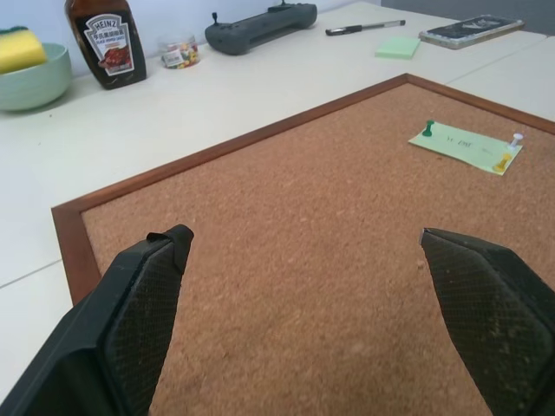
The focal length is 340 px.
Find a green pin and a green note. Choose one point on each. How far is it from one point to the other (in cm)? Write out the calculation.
Green pin: pixel (427, 133), depth ≈ 30.4 cm
Green note: pixel (401, 48), depth ≈ 51.4 cm
Gap in the image plane ≈ 18.8 cm
Depth gap = 51.4 - 30.4 = 21.0 cm
Total distance = √(gap in the image plane² + depth gap²) = √(18.8² + 21.0²) = 28.2 cm
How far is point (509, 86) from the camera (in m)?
0.392
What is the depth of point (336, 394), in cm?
15.1
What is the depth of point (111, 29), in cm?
44.6
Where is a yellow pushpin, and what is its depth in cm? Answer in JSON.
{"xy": [499, 168], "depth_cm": 25.6}
